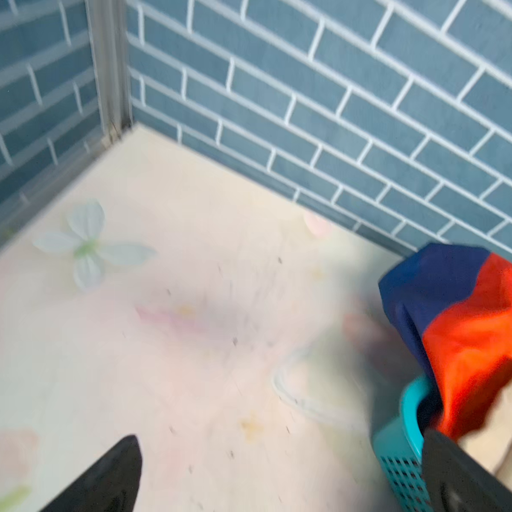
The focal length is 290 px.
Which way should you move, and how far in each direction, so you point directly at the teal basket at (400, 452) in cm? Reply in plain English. Lining up the fingers on the teal basket at (400, 452) means moving them 12 centimetres to the right and 17 centimetres down.
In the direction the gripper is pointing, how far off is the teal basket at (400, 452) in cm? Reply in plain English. Measured along the approach axis, the fingertips are short of the teal basket at (400, 452) by 11 centimetres.
